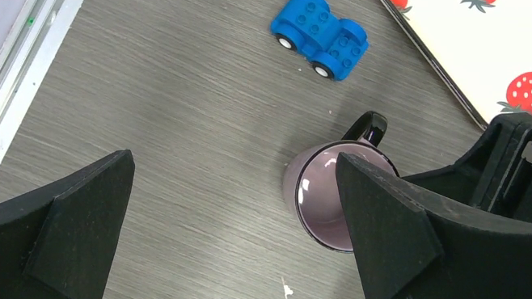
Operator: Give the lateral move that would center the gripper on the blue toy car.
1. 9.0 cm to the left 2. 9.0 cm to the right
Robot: 2. 9.0 cm to the right
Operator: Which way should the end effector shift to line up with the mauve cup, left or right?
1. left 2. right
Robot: 2. right
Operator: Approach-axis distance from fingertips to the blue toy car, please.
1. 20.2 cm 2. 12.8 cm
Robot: 1. 20.2 cm
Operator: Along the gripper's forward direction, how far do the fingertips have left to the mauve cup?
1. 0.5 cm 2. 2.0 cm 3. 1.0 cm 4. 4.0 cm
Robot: 4. 4.0 cm
